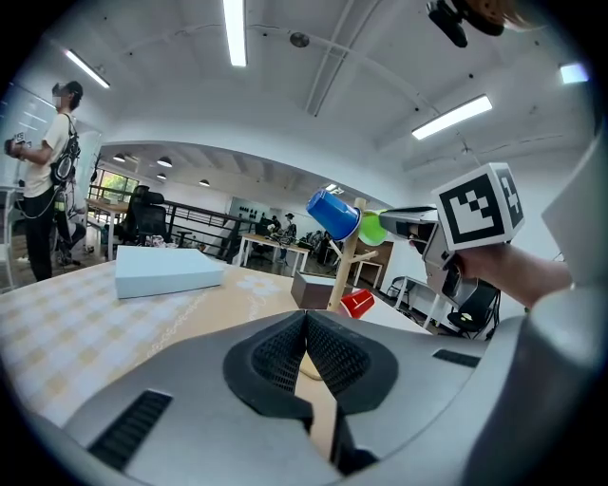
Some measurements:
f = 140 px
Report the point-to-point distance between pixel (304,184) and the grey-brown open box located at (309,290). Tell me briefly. Estimated: 542.2 cm.
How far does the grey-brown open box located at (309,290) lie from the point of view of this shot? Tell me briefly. The camera is 47.2 cm from the grey-brown open box located at (309,290).
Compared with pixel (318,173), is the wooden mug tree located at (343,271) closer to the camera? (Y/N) Y.
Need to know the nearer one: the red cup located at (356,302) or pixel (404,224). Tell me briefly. Should be pixel (404,224).
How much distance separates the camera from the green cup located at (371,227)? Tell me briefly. Estimated at 25.5 cm.
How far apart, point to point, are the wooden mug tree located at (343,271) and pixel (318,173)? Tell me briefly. 289.8 cm
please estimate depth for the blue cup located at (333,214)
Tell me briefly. Roughly 23.1 cm.
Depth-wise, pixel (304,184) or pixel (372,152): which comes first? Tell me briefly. Pixel (372,152) sits closer.
